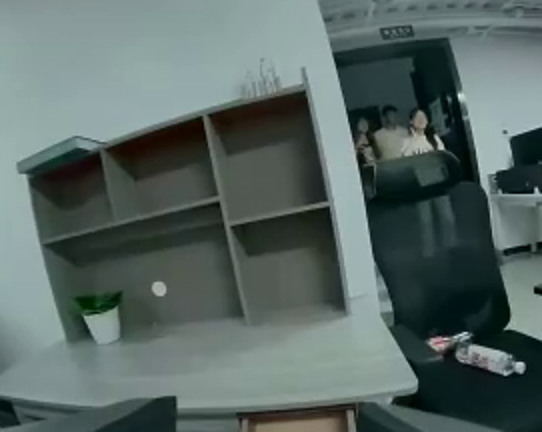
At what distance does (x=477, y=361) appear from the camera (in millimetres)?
747

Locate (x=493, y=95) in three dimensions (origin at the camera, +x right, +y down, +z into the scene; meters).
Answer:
(2.410, -1.381, 2.839)

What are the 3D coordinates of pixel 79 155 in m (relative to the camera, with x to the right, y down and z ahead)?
(-0.532, -0.181, 0.763)

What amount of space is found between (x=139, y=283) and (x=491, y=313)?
122.9cm

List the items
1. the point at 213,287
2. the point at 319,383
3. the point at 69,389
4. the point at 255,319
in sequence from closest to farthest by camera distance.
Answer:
the point at 319,383
the point at 69,389
the point at 255,319
the point at 213,287

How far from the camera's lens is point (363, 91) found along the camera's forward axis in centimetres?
331.5

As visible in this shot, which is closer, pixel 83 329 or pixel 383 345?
pixel 383 345

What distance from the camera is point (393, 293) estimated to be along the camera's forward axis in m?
0.985

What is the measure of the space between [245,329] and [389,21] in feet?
10.465

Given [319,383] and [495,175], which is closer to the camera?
[319,383]

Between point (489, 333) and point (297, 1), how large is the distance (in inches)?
49.72

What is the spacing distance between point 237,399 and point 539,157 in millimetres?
3109

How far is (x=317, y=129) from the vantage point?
703mm

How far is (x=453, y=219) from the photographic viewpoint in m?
1.020

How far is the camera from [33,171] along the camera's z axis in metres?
0.768

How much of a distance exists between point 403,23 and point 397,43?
544mm

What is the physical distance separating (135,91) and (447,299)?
122.9 centimetres

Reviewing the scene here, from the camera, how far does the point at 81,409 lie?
1.478 feet

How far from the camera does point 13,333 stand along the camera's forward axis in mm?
1003

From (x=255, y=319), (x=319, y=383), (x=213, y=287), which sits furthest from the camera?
(x=213, y=287)

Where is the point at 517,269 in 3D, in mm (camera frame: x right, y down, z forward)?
(2453, 463, 2511)

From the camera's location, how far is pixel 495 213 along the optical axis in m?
2.918
